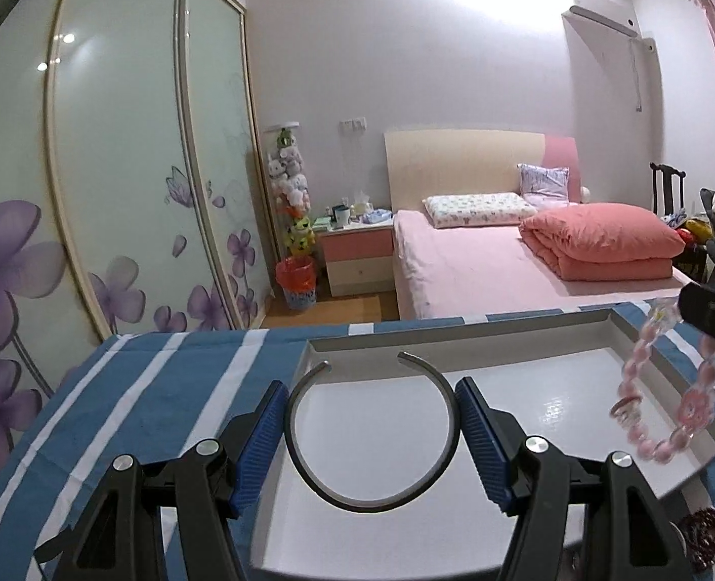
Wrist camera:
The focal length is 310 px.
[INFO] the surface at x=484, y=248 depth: 1.36 m
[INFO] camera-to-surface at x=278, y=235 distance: 2.16 m
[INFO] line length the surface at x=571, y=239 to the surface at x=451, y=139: 1.25 m
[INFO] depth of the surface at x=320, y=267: 2.13 m
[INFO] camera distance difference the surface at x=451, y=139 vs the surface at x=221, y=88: 0.42 m
